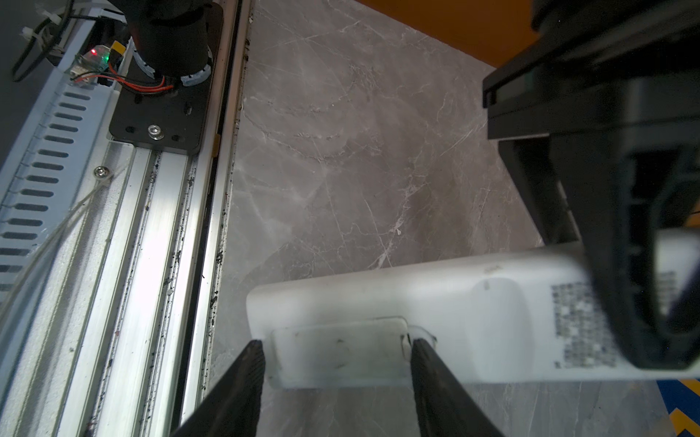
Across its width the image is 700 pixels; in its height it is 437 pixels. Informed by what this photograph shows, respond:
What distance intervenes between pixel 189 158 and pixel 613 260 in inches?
11.48

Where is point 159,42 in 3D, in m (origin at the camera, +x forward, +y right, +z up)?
(0.199, -0.162, 0.140)

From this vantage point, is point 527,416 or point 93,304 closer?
point 93,304

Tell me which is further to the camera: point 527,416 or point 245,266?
point 527,416

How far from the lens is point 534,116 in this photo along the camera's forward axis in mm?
81

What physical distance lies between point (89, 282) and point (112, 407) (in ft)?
0.28

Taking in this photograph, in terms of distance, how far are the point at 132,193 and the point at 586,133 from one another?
0.935 feet

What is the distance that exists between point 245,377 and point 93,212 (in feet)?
0.71

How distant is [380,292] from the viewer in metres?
0.10

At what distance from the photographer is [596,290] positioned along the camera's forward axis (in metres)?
0.09

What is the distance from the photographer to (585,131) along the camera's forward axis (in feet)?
0.20

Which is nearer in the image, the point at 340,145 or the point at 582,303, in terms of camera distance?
the point at 582,303

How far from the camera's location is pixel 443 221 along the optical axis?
0.35 m

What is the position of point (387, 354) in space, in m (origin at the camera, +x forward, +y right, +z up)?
(0.101, 0.015, -0.051)

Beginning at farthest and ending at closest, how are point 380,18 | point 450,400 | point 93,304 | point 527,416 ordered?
point 380,18 > point 527,416 > point 93,304 > point 450,400

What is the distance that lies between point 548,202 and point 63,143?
0.33 m

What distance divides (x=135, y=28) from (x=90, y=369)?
24.2cm

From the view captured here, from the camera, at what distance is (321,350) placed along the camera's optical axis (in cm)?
10.5

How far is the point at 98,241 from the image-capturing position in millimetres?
187

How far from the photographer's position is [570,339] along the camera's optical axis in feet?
0.30

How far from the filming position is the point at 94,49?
0.22m

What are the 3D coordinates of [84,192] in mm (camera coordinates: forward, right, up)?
(190, -215, 20)

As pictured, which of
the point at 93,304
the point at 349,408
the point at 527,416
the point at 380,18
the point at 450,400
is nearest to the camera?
the point at 450,400
